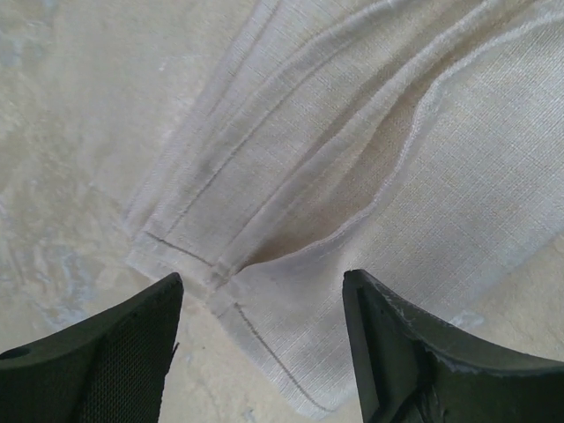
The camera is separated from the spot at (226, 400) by 0.220 m.
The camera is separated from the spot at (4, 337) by 0.234 m.
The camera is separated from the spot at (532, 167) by 0.143 m.
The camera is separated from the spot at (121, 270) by 0.202 m.
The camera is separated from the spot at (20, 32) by 0.168 m.
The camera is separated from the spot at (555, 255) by 0.161 m.
